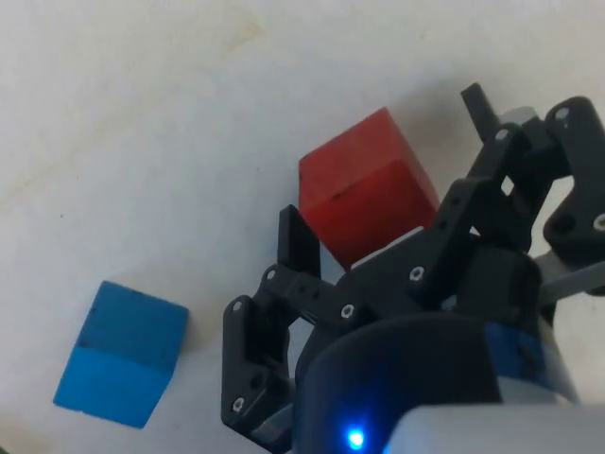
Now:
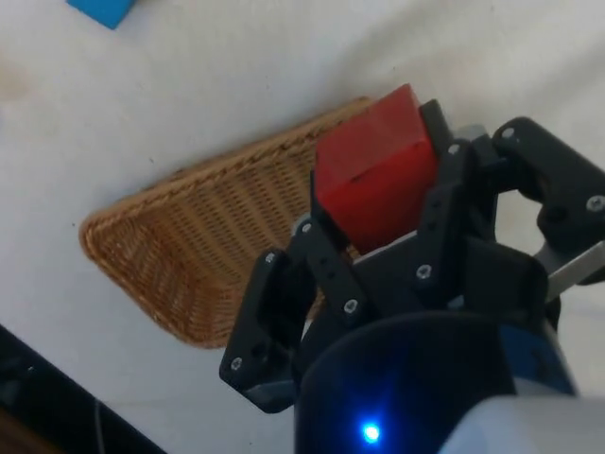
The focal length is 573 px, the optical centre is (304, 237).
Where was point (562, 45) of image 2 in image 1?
out of view
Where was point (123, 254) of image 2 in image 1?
out of view
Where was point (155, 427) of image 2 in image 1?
out of view
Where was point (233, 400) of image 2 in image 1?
out of view
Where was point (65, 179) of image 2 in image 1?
out of view
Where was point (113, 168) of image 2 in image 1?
out of view
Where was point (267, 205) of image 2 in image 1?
out of view
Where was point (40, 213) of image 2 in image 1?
out of view
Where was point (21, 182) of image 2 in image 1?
out of view
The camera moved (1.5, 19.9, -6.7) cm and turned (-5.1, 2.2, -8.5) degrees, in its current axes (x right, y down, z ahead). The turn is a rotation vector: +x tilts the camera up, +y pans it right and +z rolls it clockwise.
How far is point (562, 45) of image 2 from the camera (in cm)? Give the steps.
Match in image 1: out of view, so can't triangulate
Depth ~ 42.9 cm
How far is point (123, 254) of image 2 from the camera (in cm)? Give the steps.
Match in image 1: out of view, so can't triangulate
Depth ~ 50.9 cm
